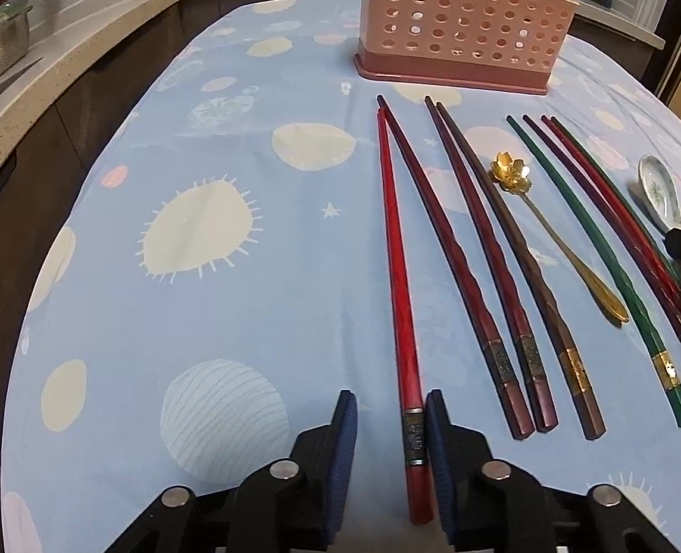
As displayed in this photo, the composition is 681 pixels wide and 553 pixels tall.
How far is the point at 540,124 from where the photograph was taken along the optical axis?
24.6 cm

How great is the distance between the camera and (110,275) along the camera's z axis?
0.161m

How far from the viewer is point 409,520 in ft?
0.329

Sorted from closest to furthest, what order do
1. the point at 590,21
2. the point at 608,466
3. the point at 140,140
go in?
1. the point at 608,466
2. the point at 140,140
3. the point at 590,21

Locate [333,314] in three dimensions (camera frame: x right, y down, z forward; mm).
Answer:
(-3, 15, 147)

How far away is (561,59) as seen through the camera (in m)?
0.376

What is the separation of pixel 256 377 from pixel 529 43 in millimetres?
329

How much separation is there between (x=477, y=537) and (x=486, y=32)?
32.5cm

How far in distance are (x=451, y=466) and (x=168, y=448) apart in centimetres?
10.1

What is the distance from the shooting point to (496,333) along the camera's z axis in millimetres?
137

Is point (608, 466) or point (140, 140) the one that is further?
point (140, 140)

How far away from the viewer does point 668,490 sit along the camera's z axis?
0.293 ft

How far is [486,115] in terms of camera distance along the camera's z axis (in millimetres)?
245

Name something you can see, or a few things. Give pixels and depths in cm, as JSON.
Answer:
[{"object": "stiff red chopstick", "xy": [397, 299], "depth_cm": 15.0}]

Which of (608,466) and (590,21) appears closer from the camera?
(608,466)

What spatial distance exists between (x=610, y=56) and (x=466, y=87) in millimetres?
948

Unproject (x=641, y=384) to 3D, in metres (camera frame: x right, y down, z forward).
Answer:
(0.138, 0.048, 0.121)

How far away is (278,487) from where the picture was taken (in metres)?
0.070
